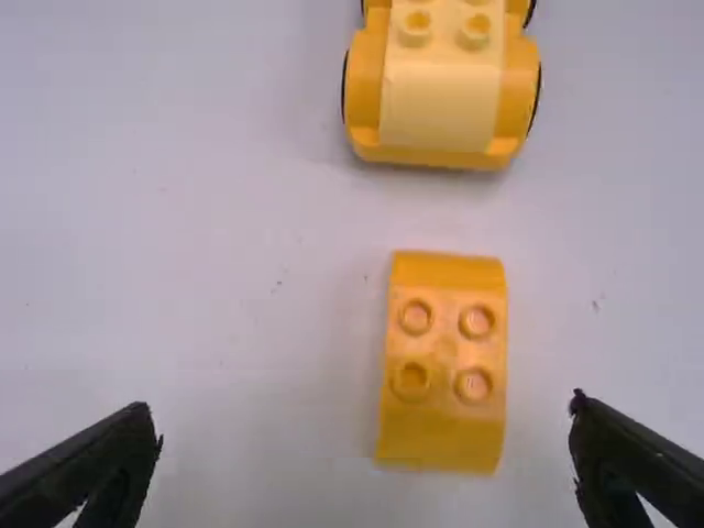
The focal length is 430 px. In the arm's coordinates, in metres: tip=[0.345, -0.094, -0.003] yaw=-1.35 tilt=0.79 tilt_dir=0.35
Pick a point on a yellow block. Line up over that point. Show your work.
Yellow block: pixel (446, 350)
Where the gripper would land: (372, 422)
Offset right in the image: about 0.019 m
Offset up in the image: about 0.017 m
Image right, in the arm's axes = (cos(yaw), sin(yaw)) = (cos(-1.35), sin(-1.35)) = (0.219, -0.976)
Image up, in the arm's axes = (-sin(yaw), cos(yaw)) = (0.976, 0.219)
Move = offset right * image right + offset up * image up = 0.019 * (0.219, -0.976) + 0.017 * (0.976, 0.219) = (0.021, -0.015) m
New position = tip + move = (0.345, -0.094) + (0.021, -0.015) = (0.366, -0.109) m
Distance to move = sqrt(0.021^2 + (-0.015)^2) = 0.026 m
Lined up before the move (within 0.02 m)? 0.026 >= 0.02, so no
